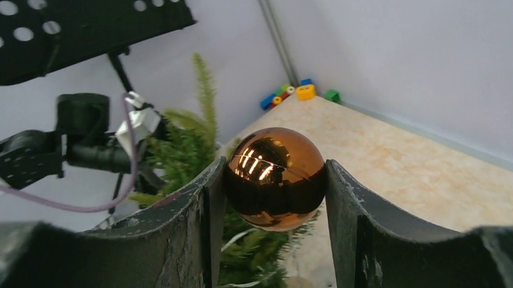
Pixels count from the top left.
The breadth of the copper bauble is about 44 millimeters.
